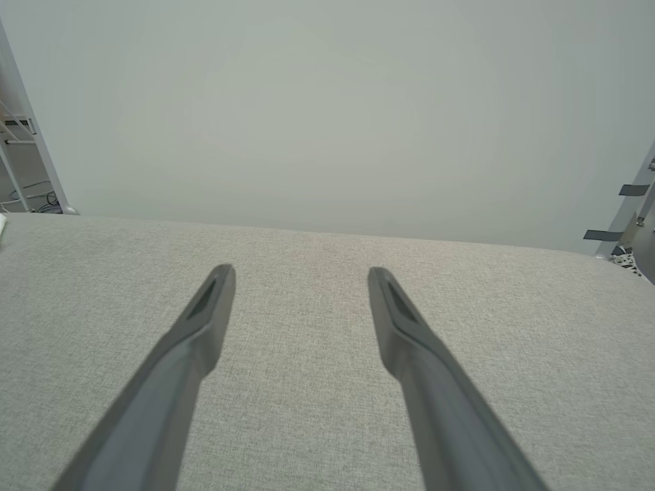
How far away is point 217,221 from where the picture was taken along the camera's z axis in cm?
73.4

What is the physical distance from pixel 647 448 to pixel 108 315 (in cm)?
42.9

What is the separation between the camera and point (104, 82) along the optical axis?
1.936 ft

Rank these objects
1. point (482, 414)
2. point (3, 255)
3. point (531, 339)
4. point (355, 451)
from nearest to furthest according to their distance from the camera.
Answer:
point (482, 414) < point (355, 451) < point (531, 339) < point (3, 255)

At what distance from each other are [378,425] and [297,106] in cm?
52.1

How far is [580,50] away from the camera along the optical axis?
0.514 m

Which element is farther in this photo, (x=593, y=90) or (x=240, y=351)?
(x=593, y=90)

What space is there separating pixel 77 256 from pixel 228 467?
32.1 cm

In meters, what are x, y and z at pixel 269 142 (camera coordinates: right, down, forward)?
(-0.111, -0.196, 0.628)

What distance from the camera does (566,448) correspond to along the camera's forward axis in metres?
0.230

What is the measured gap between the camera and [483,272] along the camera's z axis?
403 millimetres

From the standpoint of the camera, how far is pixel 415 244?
455mm

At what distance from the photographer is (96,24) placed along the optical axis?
0.538m

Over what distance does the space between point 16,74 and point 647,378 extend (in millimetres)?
1045

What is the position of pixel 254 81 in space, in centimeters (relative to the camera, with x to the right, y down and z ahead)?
(-12.8, -28.7, 57.1)

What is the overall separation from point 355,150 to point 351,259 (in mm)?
289

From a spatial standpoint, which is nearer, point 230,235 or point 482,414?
point 482,414

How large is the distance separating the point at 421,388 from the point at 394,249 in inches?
14.68

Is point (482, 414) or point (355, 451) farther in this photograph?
point (355, 451)

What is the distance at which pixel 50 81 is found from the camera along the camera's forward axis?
0.598 m

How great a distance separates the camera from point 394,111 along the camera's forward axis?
0.581 meters

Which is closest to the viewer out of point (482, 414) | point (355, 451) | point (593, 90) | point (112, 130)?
point (482, 414)

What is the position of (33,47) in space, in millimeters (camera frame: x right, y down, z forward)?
(-564, -385, 563)
